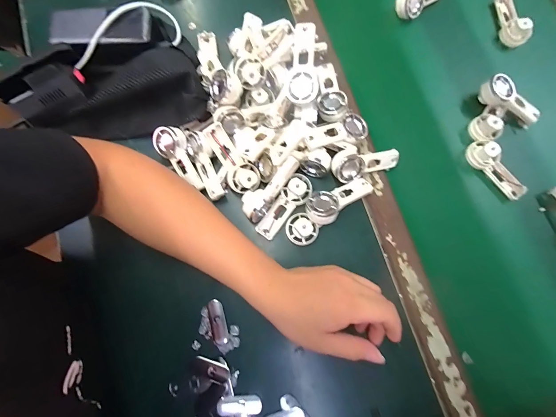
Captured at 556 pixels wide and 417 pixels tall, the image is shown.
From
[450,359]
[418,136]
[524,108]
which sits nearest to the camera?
[450,359]

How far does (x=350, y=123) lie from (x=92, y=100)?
12.94 inches

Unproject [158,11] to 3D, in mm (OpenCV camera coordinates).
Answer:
(-162, -268, 368)

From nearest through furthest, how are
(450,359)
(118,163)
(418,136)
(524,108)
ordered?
(118,163), (450,359), (524,108), (418,136)

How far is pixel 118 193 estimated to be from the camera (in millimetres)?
290

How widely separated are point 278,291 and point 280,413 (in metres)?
0.16

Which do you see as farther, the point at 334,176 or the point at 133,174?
the point at 334,176

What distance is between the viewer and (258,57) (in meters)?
0.35

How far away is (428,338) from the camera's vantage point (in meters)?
0.33

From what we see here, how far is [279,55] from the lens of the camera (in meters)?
0.35

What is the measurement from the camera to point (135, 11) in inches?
14.00

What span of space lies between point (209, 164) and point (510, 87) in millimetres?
431

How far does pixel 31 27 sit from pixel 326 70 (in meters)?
0.45

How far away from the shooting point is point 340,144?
359 mm

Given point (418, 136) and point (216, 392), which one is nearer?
point (216, 392)

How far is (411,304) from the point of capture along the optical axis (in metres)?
0.34

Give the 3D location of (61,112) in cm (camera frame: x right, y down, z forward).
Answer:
(-26.7, -11.9, 33.4)

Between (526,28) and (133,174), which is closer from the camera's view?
(133,174)

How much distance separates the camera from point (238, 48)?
37.4 cm

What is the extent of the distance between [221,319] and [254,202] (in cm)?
15.0

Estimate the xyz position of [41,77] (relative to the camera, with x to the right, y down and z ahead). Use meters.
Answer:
(-0.287, -0.159, 0.328)

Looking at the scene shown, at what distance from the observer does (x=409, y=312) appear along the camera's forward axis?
0.34 m

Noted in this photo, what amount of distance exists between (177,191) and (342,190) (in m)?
0.20
